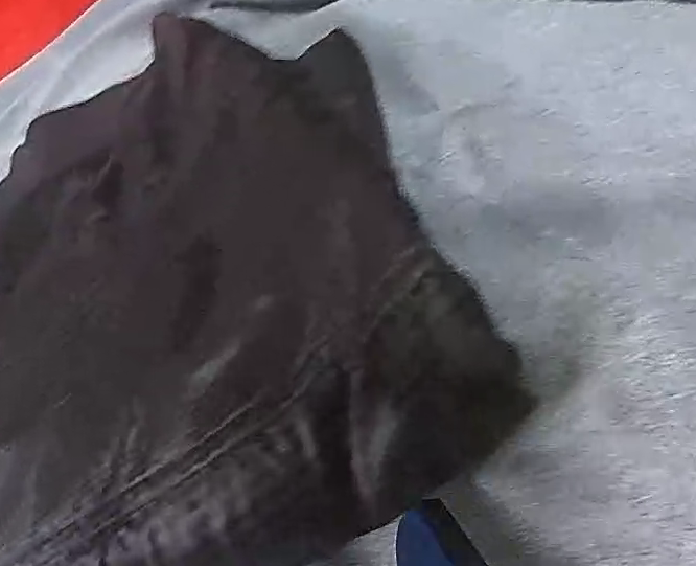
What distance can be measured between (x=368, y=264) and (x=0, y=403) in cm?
13.0

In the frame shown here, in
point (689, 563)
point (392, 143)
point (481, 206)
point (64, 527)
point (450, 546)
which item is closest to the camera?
point (450, 546)

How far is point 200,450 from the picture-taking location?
0.150m

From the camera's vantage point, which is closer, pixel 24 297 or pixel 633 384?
pixel 633 384

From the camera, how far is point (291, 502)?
145 mm

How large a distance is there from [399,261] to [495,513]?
70 millimetres

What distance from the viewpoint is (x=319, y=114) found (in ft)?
0.672

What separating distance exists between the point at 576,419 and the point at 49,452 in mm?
147

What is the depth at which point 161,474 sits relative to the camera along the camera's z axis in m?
0.150

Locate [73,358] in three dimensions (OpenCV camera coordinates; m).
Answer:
(-0.084, 0.023, 0.184)

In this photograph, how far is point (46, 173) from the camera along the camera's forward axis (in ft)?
0.892

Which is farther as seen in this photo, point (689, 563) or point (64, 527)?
point (64, 527)

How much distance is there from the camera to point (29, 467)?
16.5 cm

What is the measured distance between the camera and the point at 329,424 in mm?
145

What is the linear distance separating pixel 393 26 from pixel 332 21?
0.137 feet

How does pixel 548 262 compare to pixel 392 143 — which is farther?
pixel 392 143

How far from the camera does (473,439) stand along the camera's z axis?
0.484 ft

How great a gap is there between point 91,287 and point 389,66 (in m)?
0.158

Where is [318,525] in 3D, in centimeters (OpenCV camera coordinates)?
(-0.5, 5.8, 14.8)

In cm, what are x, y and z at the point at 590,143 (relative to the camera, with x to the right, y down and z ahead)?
(8.3, -4.6, 20.1)

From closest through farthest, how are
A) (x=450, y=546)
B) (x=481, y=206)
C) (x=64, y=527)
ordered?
(x=450, y=546) → (x=64, y=527) → (x=481, y=206)

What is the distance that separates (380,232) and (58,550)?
0.398 feet

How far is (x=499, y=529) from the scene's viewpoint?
6.12 inches
